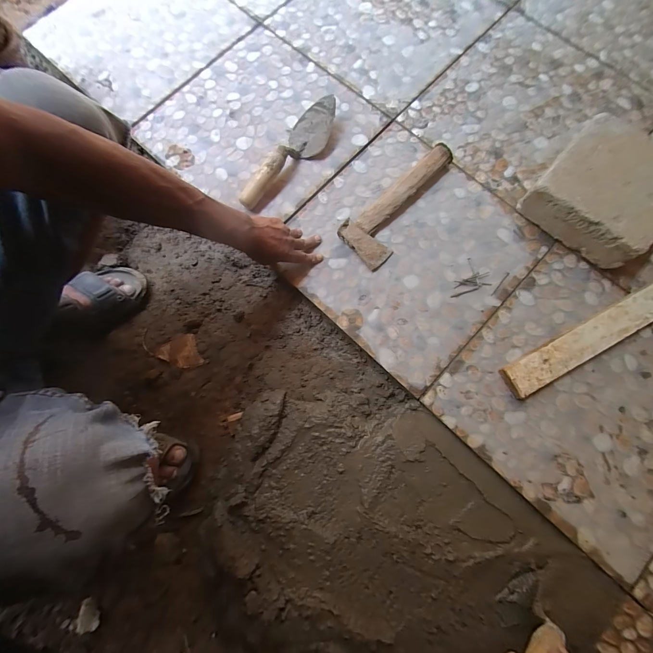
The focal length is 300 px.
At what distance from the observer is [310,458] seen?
49.7cm

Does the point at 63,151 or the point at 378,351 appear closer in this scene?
the point at 63,151

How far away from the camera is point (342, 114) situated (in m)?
0.629

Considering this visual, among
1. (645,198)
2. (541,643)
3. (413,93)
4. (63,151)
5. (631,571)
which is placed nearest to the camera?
(63,151)

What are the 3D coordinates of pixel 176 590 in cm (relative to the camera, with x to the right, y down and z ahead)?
(-24.5, 43.1, 48.7)

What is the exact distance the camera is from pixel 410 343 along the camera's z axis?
52.8 cm

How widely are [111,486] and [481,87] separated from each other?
2.924 feet

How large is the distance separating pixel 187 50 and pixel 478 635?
121.8 cm

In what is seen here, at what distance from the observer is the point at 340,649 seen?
425 millimetres

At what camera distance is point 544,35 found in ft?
2.162

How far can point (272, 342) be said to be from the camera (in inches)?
22.24

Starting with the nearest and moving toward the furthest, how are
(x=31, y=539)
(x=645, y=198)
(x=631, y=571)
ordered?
(x=31, y=539)
(x=631, y=571)
(x=645, y=198)

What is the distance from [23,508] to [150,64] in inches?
34.45

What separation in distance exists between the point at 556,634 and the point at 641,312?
1.625 ft

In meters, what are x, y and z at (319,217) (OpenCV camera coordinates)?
(-0.014, -0.213, 0.583)

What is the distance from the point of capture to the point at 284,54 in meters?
0.667

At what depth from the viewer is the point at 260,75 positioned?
2.154ft

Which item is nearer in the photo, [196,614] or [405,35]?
[196,614]

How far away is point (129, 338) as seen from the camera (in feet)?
1.880

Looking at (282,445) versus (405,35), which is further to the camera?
(405,35)

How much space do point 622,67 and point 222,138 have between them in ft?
2.850

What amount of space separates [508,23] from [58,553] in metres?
1.102

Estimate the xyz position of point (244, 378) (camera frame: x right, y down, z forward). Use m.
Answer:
(-0.153, 0.098, 0.561)
